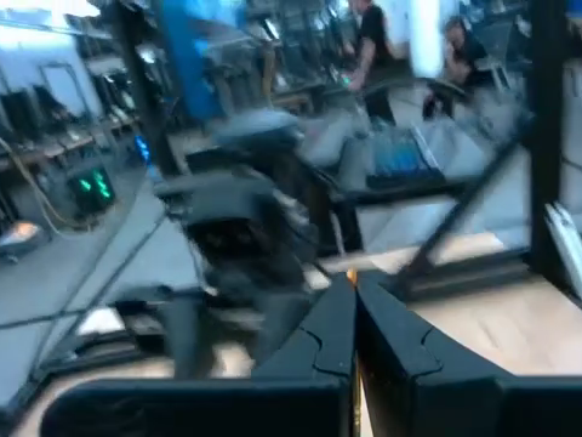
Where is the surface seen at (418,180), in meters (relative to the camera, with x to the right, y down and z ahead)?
(0.251, -0.075, 0.757)

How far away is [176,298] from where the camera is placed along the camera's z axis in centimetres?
25.1

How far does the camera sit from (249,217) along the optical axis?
0.228 m

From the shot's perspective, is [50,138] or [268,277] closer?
[268,277]

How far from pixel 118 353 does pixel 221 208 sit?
44.5 cm

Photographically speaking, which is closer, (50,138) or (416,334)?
(416,334)

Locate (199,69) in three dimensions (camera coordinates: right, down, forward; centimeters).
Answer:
(-19.2, -31.3, 84.0)

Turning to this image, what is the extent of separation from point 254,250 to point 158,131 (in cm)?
79.1

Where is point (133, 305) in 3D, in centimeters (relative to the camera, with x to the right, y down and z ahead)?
(-10.4, 5.7, 26.5)

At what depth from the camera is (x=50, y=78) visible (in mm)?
4441

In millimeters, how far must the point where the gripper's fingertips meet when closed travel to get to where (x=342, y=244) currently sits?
667

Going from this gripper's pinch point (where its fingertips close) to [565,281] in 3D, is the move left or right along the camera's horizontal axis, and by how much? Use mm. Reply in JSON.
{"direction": "right", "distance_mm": 348}

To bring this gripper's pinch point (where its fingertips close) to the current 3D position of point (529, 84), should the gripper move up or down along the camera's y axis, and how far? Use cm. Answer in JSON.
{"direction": "up", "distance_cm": 17.9}

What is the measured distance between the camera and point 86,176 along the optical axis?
435.1 cm

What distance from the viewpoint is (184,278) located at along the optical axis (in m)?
2.608

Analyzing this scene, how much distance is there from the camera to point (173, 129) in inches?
36.98

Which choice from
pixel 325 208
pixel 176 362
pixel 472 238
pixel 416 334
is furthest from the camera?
pixel 325 208

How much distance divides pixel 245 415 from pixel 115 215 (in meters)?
4.680

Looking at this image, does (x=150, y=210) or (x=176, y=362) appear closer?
(x=176, y=362)

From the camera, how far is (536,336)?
1.441 feet

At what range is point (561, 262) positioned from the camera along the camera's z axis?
49.5 centimetres

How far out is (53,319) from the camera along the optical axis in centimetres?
252.0

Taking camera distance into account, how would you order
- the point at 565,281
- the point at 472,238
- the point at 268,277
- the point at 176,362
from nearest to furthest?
the point at 176,362
the point at 268,277
the point at 565,281
the point at 472,238

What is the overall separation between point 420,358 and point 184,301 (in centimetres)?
20.2

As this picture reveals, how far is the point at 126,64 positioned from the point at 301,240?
2.562 feet

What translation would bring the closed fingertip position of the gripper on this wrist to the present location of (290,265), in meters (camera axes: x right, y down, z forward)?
(-0.016, 0.011, 0.152)

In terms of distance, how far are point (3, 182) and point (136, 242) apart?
153.4 centimetres
